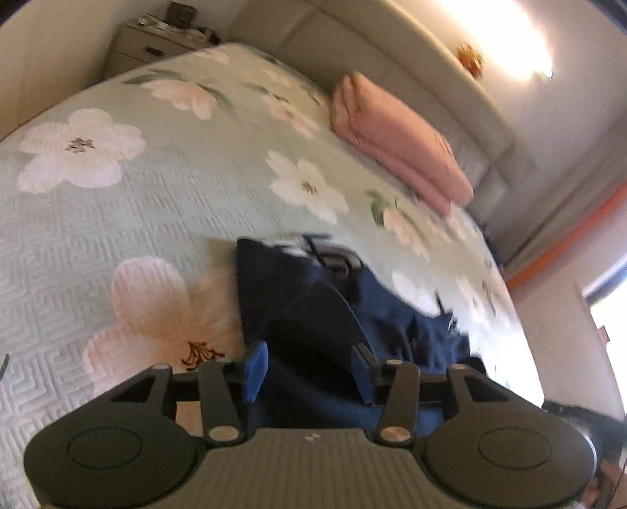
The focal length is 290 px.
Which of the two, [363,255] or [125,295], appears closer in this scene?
[125,295]

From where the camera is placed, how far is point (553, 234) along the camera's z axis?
5.178ft

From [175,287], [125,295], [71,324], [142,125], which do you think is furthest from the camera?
[142,125]

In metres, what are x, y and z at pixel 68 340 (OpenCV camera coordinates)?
(-0.190, 0.053, 0.159)

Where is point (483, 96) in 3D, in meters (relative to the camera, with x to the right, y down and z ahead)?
(0.925, -0.970, 1.207)

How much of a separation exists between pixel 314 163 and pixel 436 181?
593mm

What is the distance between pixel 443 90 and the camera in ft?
3.990

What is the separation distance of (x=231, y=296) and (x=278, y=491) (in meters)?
0.275

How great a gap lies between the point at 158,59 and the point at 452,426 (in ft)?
5.379

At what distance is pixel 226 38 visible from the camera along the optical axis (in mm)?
1012

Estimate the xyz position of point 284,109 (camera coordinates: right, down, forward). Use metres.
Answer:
(-0.090, -0.459, 0.738)

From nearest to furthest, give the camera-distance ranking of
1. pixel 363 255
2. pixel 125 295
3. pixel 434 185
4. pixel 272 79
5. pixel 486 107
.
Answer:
pixel 125 295 < pixel 363 255 < pixel 272 79 < pixel 434 185 < pixel 486 107

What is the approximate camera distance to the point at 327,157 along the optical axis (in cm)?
70.2

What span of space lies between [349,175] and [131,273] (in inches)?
23.72

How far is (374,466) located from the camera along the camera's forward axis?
49mm

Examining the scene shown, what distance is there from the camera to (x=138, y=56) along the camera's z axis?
3.173 feet

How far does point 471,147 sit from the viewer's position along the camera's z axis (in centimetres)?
142.4

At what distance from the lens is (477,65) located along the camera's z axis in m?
1.148

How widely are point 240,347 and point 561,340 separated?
2.049m

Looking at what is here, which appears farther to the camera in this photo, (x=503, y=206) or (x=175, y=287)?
(x=503, y=206)

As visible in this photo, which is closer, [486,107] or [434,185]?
[434,185]

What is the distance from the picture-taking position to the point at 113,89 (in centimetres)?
35.2

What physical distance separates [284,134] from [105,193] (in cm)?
47.1
